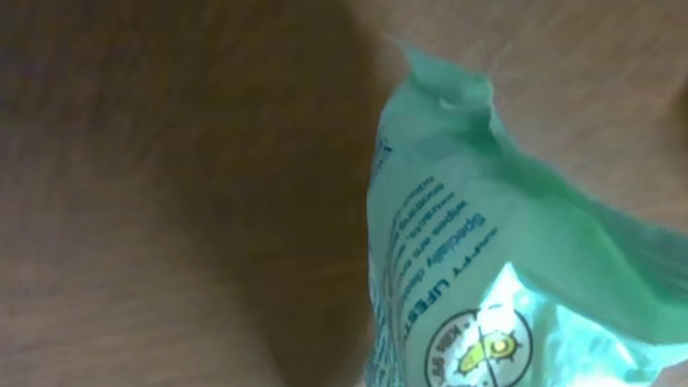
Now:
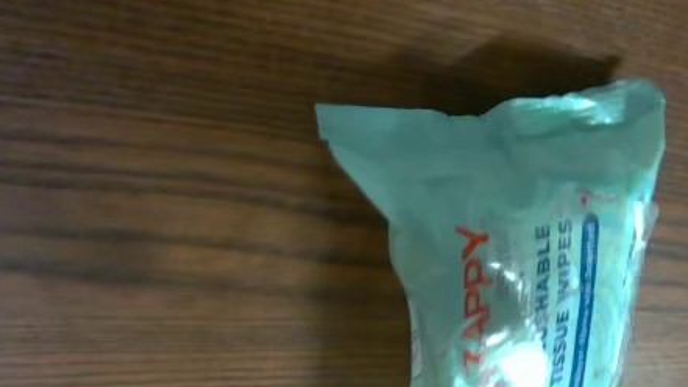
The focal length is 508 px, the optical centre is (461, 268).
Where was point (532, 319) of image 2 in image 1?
moved
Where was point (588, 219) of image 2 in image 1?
moved
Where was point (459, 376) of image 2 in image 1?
moved
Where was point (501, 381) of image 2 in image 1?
moved
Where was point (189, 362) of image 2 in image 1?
out of view
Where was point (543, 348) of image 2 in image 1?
moved
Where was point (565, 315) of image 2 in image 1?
moved
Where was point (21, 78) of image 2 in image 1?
out of view
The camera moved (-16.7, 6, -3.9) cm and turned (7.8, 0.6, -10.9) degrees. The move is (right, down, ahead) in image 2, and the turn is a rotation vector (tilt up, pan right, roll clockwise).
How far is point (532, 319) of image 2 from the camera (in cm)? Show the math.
In image 1: it moved, so can't triangulate
Depth by eye ≈ 10.2 cm
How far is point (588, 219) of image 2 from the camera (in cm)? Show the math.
In image 1: it moved, so can't triangulate
Depth by eye ≈ 10.4 cm
